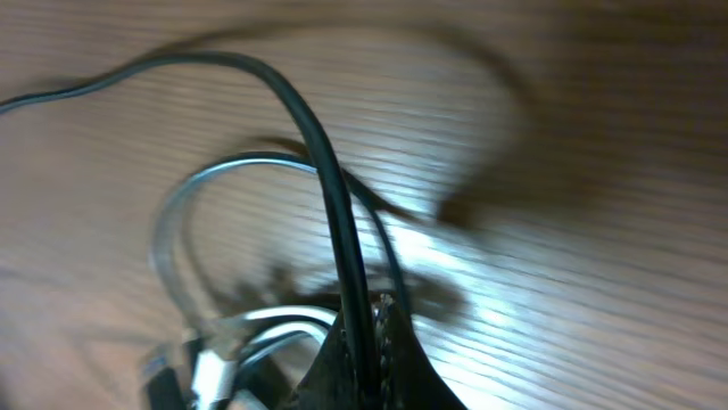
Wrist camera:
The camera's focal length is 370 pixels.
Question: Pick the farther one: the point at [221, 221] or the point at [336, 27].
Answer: The point at [221, 221] is deeper.

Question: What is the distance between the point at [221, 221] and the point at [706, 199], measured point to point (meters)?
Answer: About 0.16 metres.

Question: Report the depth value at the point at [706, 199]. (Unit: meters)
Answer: About 0.09 metres.

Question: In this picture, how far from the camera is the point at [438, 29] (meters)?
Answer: The depth is 0.11 metres.

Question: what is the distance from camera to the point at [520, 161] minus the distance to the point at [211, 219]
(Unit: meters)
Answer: Close to -0.05 metres.

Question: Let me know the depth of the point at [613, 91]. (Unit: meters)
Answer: Maybe 0.09 metres.

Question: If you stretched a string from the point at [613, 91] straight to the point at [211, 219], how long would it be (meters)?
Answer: Close to 0.15 metres.

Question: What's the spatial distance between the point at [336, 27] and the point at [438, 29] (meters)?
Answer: I'd say 0.03 metres.

